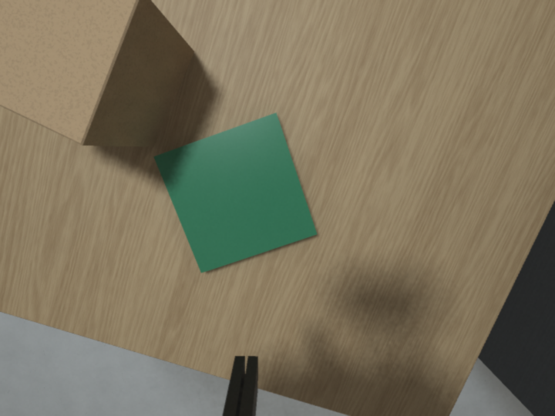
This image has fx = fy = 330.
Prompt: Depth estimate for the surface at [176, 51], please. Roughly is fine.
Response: 20 cm

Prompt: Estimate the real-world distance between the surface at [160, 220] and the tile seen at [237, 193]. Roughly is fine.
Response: 6 cm

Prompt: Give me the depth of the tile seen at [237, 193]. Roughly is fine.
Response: 24 cm

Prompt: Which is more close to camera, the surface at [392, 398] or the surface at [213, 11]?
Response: The surface at [213, 11]

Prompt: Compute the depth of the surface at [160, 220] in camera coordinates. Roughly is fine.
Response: 25 cm

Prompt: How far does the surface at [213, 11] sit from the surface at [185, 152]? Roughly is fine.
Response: 10 cm

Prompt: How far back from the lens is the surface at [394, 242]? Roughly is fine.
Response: 26 cm

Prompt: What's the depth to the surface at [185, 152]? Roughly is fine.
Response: 23 cm

